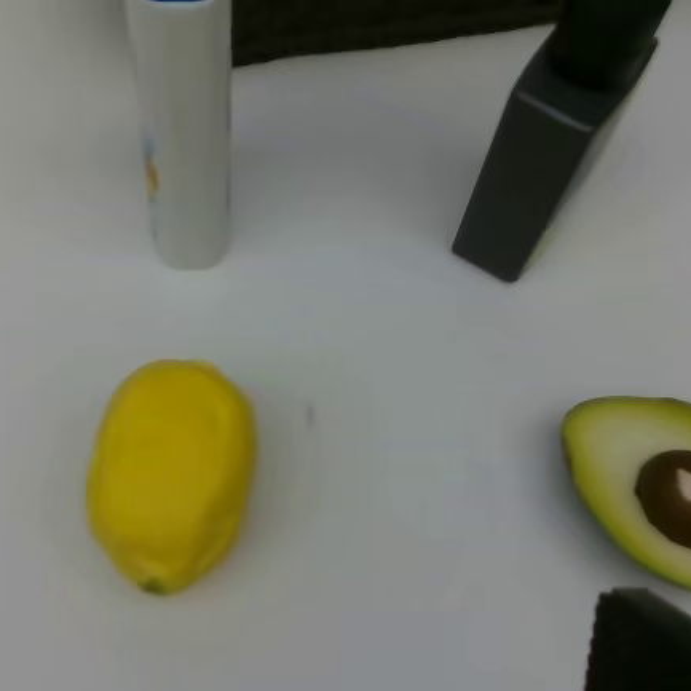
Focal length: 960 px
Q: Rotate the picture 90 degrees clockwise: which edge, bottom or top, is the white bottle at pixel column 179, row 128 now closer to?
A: Top
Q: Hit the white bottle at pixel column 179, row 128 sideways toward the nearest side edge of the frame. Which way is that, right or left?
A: Left
